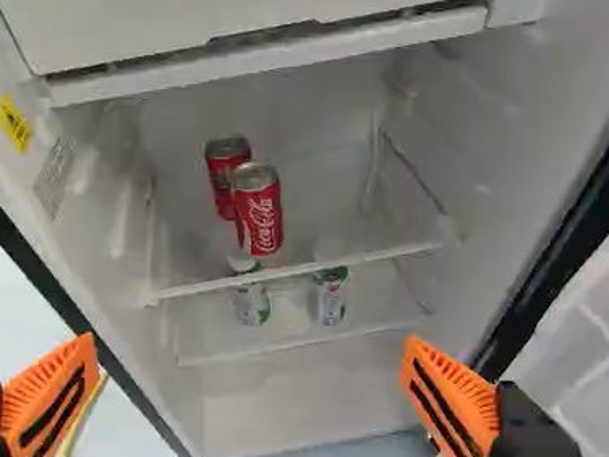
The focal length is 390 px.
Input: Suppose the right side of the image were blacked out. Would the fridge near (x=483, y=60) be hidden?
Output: yes
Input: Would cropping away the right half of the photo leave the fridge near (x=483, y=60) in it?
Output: no
